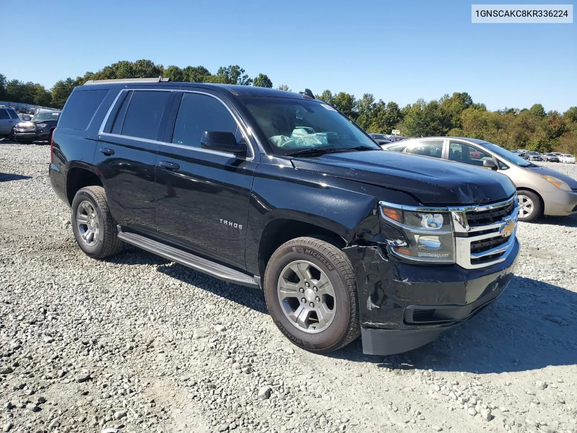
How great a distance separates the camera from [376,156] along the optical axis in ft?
12.6

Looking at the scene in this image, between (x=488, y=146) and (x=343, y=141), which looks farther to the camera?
(x=488, y=146)

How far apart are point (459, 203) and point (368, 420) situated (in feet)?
4.89

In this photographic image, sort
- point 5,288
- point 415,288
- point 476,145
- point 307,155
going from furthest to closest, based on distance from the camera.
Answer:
point 476,145, point 5,288, point 307,155, point 415,288

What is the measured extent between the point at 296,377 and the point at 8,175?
11.4 metres

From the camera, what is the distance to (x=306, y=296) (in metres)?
3.38

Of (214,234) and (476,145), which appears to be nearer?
(214,234)

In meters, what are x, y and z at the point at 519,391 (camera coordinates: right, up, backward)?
(1.57, -1.19, -3.03)

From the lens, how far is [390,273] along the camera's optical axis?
2.90 meters

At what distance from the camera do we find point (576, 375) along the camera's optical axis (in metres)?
3.25

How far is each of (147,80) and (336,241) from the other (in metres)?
3.21

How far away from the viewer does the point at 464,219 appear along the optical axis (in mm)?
2957

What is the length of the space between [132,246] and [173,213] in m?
1.91

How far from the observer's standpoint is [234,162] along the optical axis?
3.76 m

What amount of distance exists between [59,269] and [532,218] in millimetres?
8177

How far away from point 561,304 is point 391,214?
282 cm

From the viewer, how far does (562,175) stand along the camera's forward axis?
892 centimetres

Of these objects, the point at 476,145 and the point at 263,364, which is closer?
the point at 263,364

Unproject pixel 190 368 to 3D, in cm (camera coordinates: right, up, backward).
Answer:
(-70, -108, -317)

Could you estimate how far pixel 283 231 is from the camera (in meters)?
3.62

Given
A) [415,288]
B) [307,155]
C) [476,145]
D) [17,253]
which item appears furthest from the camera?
[476,145]

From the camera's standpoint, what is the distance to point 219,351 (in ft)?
11.2

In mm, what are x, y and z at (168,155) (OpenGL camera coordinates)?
(-1140, 578, -4258)
